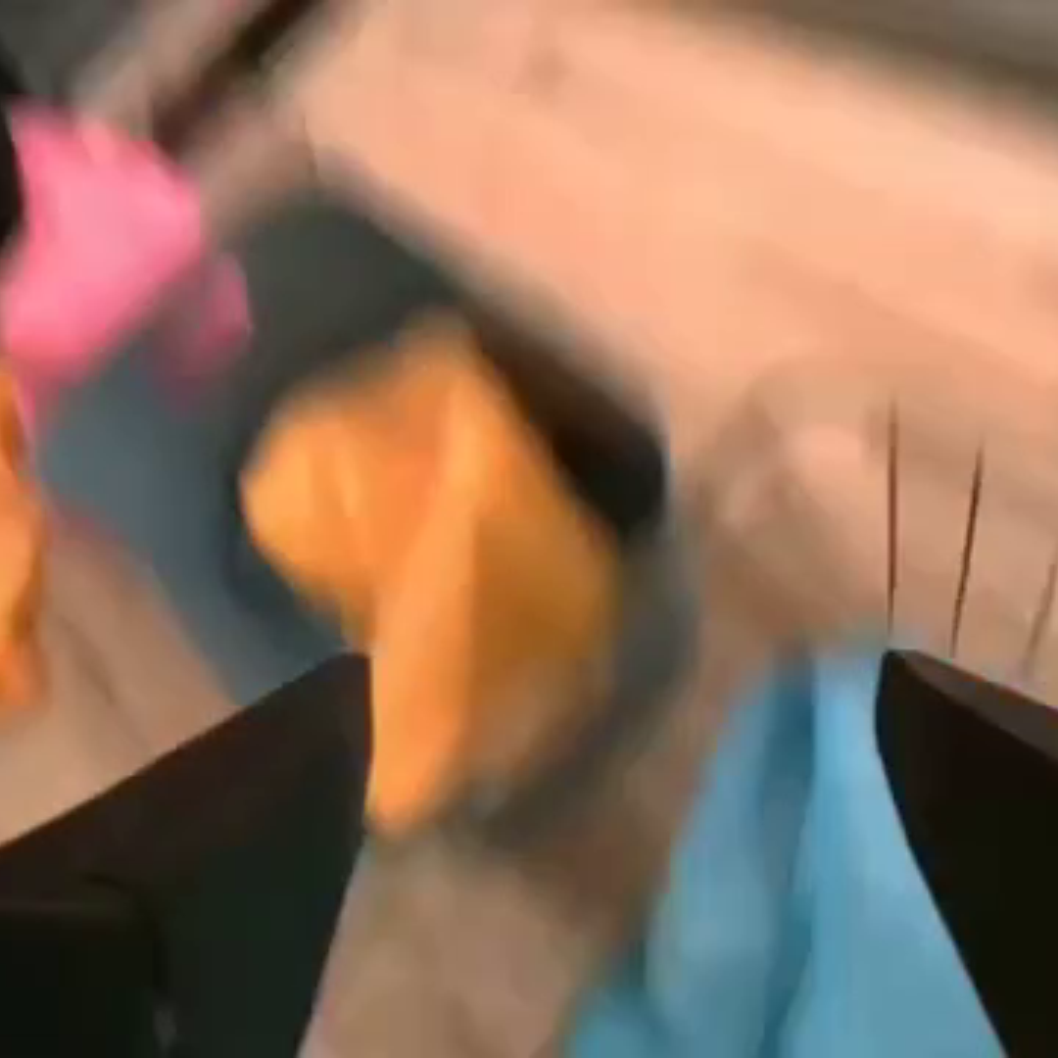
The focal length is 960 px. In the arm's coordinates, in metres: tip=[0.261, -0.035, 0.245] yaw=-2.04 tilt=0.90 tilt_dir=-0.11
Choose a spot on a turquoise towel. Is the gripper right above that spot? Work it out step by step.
Turquoise towel: pixel (765, 880)
Where the gripper would land: (885, 897)
Gap right in the picture ≈ -0.027 m
Gap up in the picture ≈ 0.000 m
Picture right, in the arm's axes = (cos(yaw), sin(yaw)) = (cos(-2.04), sin(-2.04)) = (-0.452, -0.892)
Picture up, in the arm's axes = (-sin(yaw), cos(yaw)) = (0.892, -0.452)
Move = gap right × picture right + gap up × picture up = -0.027 × (-0.452, -0.892) + 0.000 × (0.892, -0.452) = (0.012, 0.024) m
New position = tip + move = (0.261, -0.035) + (0.012, 0.024) = (0.273, -0.011) m
Distance to move = √(0.012² + 0.024²) = 0.027 m
Lined up (within 0.02 m)? 0.027 ≥ 0.02, so no
